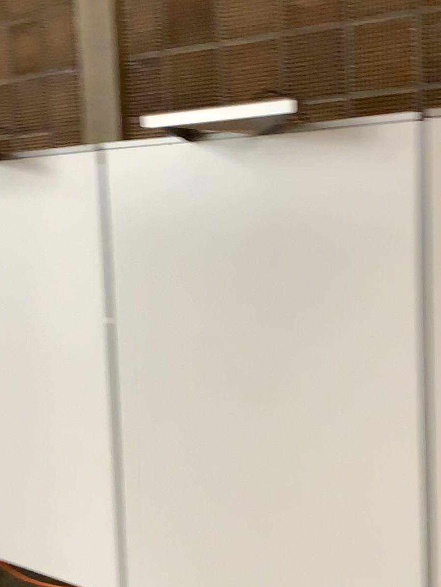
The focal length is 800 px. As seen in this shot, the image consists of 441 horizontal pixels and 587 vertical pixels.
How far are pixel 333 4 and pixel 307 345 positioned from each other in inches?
48.2

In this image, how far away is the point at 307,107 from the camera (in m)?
2.88

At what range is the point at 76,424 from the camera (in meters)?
3.30

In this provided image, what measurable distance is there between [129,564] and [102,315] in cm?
101

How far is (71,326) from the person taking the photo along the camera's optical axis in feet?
10.6

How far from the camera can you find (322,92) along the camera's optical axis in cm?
293

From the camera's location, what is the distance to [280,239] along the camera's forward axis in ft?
8.94

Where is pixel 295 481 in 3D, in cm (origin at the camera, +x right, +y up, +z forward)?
(26, -65, 279)

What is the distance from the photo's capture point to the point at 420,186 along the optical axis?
2.48 m

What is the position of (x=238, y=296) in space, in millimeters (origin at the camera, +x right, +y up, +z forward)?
(65, -10, 2827)

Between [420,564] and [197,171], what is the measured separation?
59.9 inches

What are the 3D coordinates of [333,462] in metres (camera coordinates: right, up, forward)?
(0.38, -0.57, 2.72)

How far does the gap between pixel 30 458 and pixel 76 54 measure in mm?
1766

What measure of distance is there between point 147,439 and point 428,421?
110cm

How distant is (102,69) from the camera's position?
339cm

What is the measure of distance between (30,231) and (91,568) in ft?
4.66

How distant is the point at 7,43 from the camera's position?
3.71 m

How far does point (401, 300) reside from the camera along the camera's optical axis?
2542 millimetres
